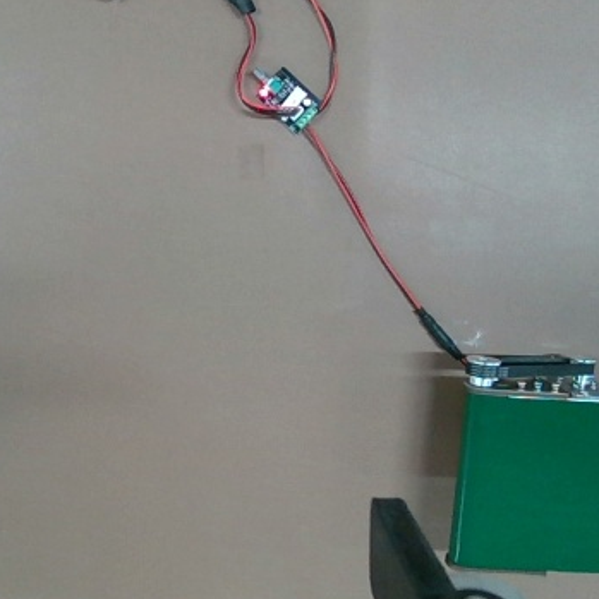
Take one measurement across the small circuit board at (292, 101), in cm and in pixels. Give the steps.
True span ≈ 5.3 cm
Edge pixels: (268, 77), (312, 121)
Span in pixels = √((312 - 268)² + (121 - 77)²) = 62 px
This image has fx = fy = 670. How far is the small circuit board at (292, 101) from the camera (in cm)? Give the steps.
Depth = focal length × true span / span in pixels = 670 × 5.3 / 62 = 57.3 cm
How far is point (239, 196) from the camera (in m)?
0.590
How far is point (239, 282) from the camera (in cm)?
59.7
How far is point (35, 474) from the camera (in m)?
0.611
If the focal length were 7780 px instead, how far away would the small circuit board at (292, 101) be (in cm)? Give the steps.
Depth = focal length × true span / span in pixels = 7780 × 5.3 / 62 = 665.1 cm
